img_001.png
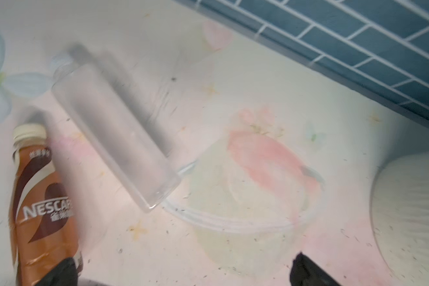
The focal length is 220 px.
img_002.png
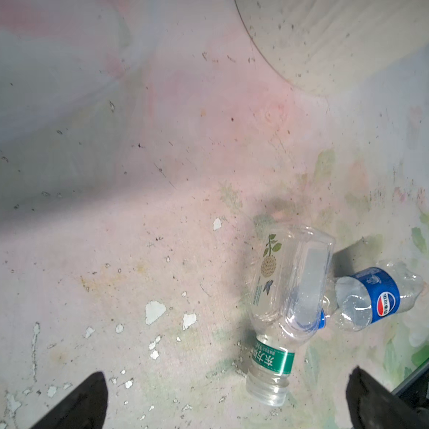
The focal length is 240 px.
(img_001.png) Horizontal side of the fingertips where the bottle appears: left
